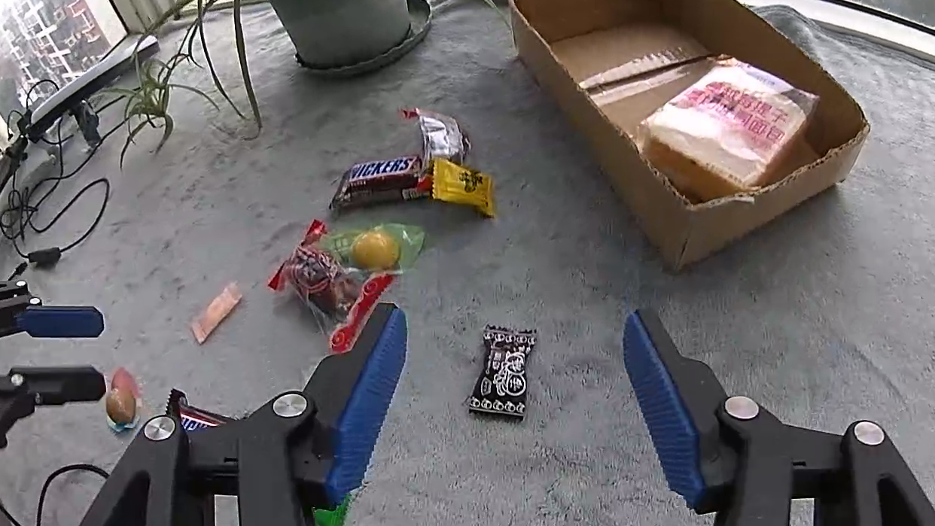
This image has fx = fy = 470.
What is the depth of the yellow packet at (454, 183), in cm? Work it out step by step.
Actual size ≈ 4.7 cm
Opposite edges: (426, 175), (494, 196)
Apparent size = √((494 - 426)² + (196 - 175)²) = 71 px
Depth = focal length · actual size / apparent size = 470 · 4.7 / 71 = 31.1 cm
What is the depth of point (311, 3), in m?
0.35
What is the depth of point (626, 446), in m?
0.20
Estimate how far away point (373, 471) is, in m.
0.21
